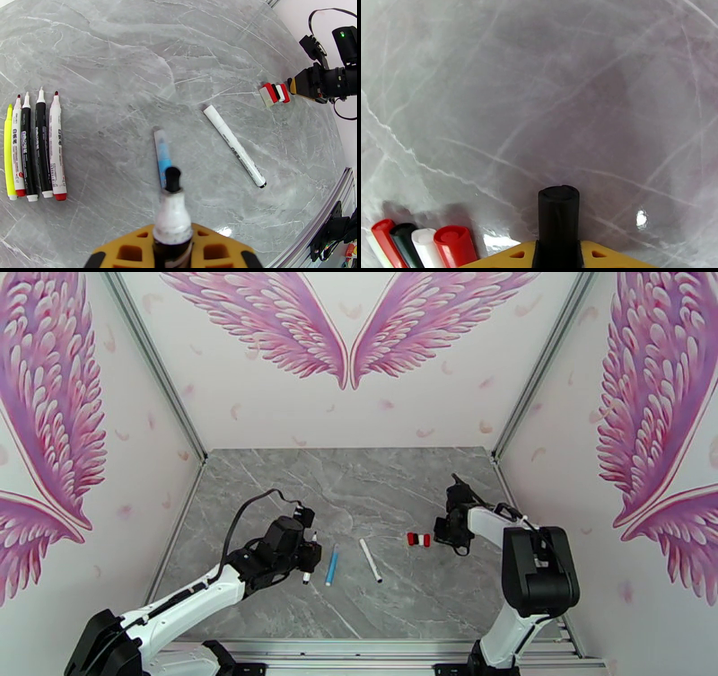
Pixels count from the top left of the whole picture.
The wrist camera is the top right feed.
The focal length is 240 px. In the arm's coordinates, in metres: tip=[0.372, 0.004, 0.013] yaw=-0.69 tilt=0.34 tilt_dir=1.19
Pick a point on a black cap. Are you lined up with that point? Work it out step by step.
Black cap: pixel (557, 223)
Spot straight below the gripper: (561, 250)
Offset right in the picture ≈ -0.001 m
Offset up in the picture ≈ 0.017 m
Picture right, in the arm's axes = (cos(yaw), sin(yaw)) = (cos(-0.69), sin(-0.69)) = (0.771, -0.637)
Picture up, in the arm's axes = (-sin(yaw), cos(yaw)) = (0.637, 0.771)
Move = offset right × picture right + offset up × picture up = -0.001 × (0.771, -0.637) + 0.017 × (0.637, 0.771) = (0.010, 0.014) m
Target = tip + move = (0.372, 0.004) + (0.010, 0.014) = (0.382, 0.018) m
Length of the move = √(0.010² + 0.014²) = 0.017 m
Lined up (within 0.02 m)? 0.017 < 0.02, so yes
